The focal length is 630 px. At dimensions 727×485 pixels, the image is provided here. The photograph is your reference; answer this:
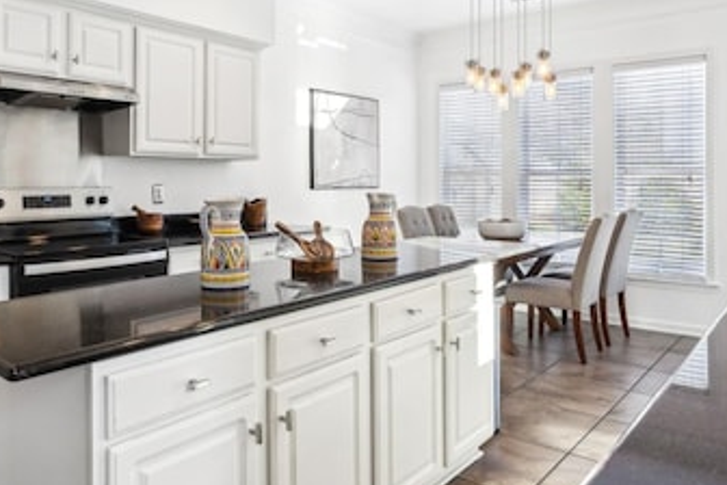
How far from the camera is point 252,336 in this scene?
1647 millimetres

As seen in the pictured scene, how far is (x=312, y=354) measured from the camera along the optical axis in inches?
72.1

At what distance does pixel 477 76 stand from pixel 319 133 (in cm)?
151

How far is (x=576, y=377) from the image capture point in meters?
4.01

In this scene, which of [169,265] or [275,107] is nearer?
[169,265]

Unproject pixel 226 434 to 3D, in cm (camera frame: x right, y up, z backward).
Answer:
(-34, -47, -160)

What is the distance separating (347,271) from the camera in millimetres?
2245

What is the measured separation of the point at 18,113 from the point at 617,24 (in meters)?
4.48

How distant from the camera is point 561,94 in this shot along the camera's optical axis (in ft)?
17.9

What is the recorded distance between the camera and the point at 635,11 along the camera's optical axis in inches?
198

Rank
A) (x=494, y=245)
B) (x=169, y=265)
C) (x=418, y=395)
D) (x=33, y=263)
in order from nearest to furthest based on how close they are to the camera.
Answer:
(x=418, y=395), (x=33, y=263), (x=169, y=265), (x=494, y=245)

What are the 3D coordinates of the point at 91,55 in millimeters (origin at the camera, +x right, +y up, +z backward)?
(-1451, 1000, -3217)

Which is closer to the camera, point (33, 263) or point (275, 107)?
point (33, 263)

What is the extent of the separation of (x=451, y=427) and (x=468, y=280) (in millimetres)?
569

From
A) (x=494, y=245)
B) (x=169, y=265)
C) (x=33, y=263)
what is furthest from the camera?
(x=494, y=245)

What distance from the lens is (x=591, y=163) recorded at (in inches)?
212

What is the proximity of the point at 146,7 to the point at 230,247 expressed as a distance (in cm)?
225

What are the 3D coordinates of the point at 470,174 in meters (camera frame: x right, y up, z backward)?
(1.02, 0.68, -6.11)

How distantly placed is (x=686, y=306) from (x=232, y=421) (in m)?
4.46

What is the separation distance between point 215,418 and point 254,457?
18 cm

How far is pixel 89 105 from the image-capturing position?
3.42m

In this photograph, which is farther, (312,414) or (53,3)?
(53,3)

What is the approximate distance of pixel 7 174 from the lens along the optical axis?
320 cm
